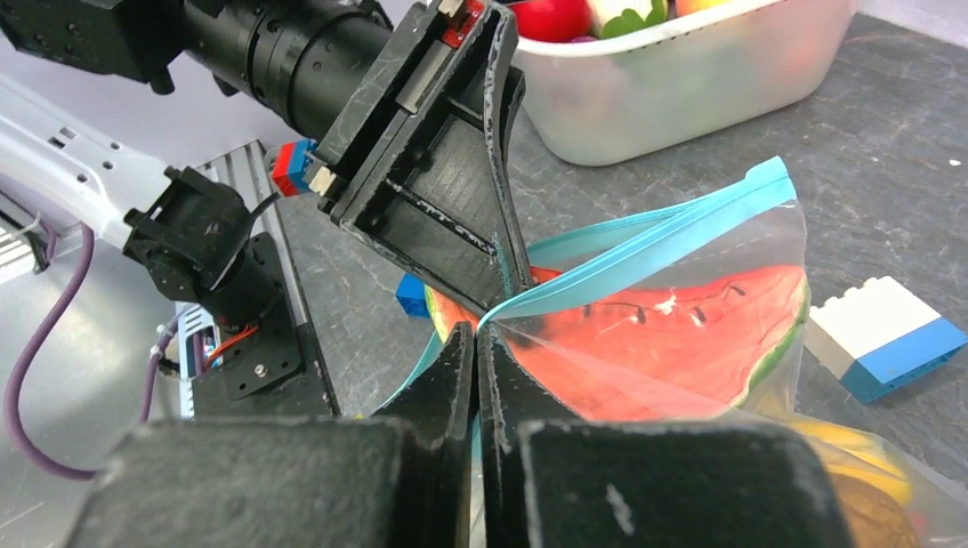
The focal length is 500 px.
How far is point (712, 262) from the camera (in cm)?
18.4
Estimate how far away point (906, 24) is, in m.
0.536
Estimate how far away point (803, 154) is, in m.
0.457
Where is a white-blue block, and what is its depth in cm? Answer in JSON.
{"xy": [878, 337], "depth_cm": 31.1}
